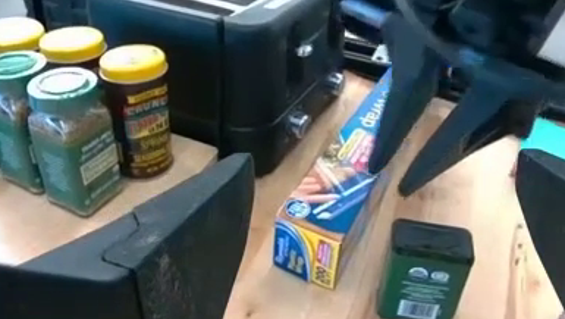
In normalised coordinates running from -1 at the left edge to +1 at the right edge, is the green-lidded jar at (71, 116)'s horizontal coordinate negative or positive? negative
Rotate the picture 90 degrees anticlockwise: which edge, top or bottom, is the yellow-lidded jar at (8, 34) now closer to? bottom
